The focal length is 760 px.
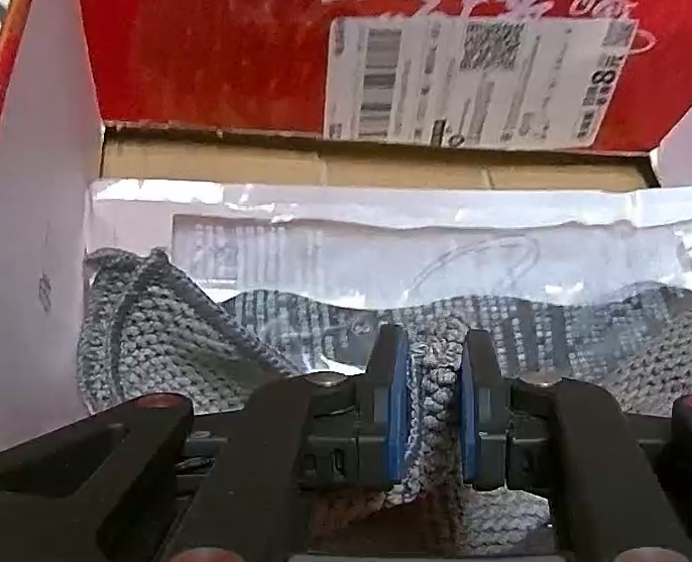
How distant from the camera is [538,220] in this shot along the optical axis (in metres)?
0.282

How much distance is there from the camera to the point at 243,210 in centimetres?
26.2

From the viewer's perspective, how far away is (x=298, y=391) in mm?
101

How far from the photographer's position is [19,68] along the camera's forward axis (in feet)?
0.570

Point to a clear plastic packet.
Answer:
[404,238]

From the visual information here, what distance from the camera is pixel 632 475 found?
75 mm

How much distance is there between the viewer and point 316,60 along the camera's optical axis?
28.3 cm

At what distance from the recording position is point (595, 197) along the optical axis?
0.294 meters

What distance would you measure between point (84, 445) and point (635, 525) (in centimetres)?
6.3

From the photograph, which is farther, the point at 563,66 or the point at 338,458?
the point at 563,66

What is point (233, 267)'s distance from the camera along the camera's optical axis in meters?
0.254

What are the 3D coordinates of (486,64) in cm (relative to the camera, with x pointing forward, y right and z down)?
(29.4, 5.7, -8.8)

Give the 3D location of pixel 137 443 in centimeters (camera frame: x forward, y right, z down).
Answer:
(8.6, -2.5, 2.0)

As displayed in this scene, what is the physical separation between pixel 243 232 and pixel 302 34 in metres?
0.078

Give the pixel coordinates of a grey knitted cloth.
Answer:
(202, 344)

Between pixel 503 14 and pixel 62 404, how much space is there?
21.1 centimetres

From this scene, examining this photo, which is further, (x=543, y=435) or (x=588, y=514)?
(x=543, y=435)

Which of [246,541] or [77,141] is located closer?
[246,541]

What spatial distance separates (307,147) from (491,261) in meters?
0.104
